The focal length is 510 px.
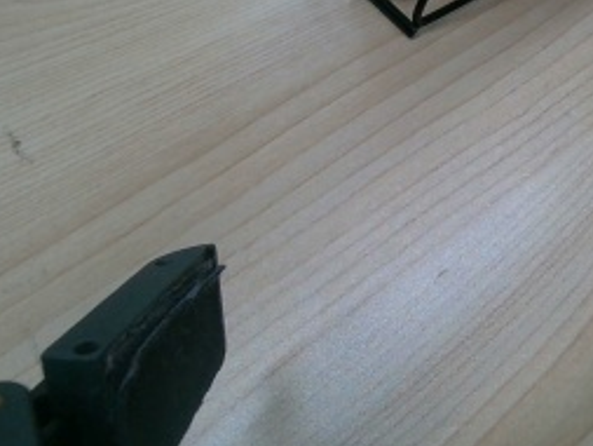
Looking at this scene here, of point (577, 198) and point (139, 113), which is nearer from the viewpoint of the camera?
point (577, 198)

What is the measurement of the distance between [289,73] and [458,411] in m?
0.129

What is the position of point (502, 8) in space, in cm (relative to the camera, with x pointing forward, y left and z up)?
(19.7, -8.3, 8.7)

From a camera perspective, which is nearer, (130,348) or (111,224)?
(130,348)

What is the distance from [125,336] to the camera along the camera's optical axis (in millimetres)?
71

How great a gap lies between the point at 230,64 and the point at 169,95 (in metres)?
0.025

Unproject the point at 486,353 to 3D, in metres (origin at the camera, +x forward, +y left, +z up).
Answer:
(0.138, -0.054, -0.037)

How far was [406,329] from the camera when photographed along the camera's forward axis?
0.470 feet

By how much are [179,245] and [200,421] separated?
0.174 ft

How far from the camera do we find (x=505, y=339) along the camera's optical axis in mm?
139

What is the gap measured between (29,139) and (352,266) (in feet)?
0.386

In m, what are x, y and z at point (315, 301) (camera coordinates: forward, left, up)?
(0.150, -0.006, -0.023)

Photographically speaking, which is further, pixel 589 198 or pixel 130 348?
pixel 589 198

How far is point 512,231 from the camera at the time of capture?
153 mm

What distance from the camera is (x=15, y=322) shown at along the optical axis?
0.517 feet

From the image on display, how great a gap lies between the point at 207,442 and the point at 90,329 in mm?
77

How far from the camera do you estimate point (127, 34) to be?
0.206m

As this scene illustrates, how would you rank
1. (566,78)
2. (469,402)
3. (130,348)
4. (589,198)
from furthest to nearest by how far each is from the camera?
1. (566,78)
2. (589,198)
3. (469,402)
4. (130,348)

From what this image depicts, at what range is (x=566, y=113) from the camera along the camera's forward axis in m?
0.171

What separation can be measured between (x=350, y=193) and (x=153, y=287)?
0.305 ft

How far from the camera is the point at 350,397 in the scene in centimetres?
13.7

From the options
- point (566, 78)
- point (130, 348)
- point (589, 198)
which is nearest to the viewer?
point (130, 348)

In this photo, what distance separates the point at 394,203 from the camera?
162 millimetres
